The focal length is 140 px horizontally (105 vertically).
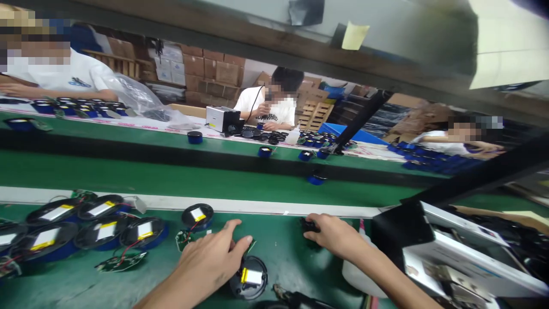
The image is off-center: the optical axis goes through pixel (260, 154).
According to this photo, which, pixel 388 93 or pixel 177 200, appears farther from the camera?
pixel 388 93

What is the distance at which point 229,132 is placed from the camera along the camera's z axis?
0.704 metres

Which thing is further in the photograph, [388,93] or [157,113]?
[157,113]

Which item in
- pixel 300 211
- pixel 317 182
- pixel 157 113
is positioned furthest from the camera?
pixel 157 113

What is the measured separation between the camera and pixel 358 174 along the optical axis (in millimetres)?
607

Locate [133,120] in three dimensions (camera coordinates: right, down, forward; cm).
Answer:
(-62.7, -22.5, 66.5)

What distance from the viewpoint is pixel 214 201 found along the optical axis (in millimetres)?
342

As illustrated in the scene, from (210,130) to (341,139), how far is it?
0.680 metres

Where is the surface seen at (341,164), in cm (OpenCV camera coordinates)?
(40.1, 5.7, 66.8)

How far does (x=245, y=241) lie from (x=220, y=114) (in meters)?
0.654

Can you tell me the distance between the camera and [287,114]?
103.3cm

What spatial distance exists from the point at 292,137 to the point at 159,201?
651 mm

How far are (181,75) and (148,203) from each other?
3.346 m

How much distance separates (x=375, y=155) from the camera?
0.876 m

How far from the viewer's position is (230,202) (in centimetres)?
35.0

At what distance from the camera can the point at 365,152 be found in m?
0.873

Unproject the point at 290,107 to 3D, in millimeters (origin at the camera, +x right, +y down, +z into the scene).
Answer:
(226, -479, 1018)

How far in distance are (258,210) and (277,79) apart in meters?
0.851

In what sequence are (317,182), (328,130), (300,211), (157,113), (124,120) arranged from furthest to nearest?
(328,130) > (157,113) > (124,120) > (317,182) > (300,211)

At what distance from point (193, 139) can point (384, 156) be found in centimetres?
117.0

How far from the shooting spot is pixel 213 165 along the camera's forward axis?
0.573m

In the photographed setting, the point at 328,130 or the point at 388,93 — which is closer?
the point at 388,93

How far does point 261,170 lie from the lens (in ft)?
1.926
